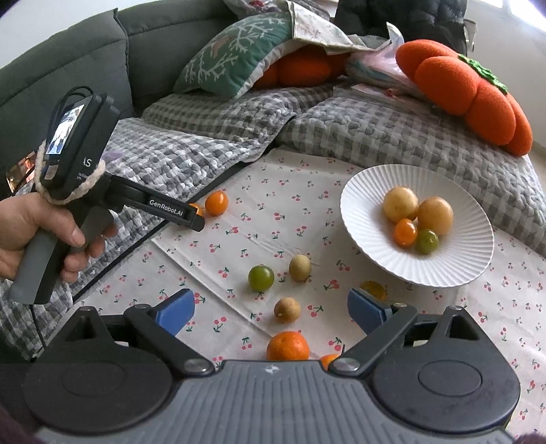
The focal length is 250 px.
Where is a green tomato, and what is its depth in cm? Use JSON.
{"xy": [260, 275], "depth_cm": 26.5}
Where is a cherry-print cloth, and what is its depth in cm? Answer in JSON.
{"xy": [283, 211], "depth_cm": 35.7}
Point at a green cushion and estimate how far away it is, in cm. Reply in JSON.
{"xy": [226, 68], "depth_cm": 46.5}
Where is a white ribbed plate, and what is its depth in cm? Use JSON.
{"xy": [463, 255], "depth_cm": 23.5}
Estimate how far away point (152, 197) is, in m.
0.194
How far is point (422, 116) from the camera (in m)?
0.402
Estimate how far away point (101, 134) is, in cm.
14.7
